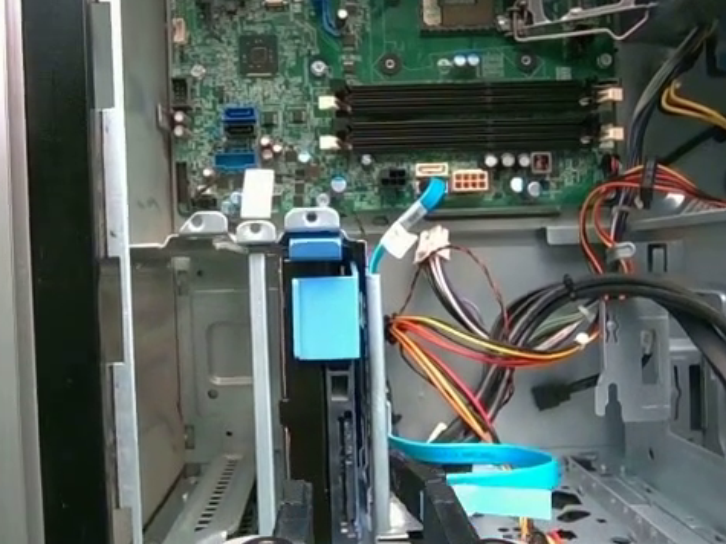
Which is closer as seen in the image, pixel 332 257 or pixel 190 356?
pixel 332 257

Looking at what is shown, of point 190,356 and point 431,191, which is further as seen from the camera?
point 190,356

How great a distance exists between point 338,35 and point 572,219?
0.165 m

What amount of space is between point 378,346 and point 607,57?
233 millimetres

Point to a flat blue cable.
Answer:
(485, 468)

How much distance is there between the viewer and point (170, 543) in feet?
0.724

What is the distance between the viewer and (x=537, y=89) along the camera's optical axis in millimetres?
330

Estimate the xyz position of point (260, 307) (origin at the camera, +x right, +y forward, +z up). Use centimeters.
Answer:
(-3.3, 19.1, -1.1)

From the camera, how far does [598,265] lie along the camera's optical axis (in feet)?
1.072

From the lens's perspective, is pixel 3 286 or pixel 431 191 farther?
pixel 3 286

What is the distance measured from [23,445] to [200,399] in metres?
0.108

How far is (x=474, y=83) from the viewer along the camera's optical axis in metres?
0.329

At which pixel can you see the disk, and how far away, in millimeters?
(327,419), 196 millimeters

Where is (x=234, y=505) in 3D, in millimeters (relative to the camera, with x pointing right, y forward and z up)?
(-56, 259, -101)

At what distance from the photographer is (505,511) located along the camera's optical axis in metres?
0.167

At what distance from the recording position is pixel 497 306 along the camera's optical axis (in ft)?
1.138

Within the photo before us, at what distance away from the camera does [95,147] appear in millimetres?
171

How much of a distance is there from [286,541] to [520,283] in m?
0.259

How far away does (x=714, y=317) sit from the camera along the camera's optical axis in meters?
0.245
